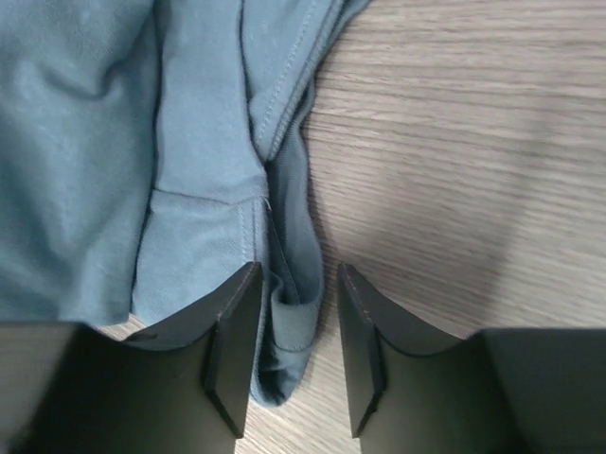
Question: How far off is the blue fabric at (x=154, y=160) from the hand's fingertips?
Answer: About 98 millimetres.

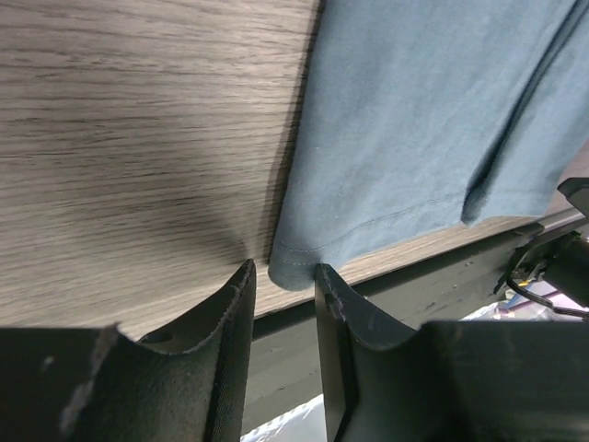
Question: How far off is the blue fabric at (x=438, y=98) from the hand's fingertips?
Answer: About 94 millimetres.

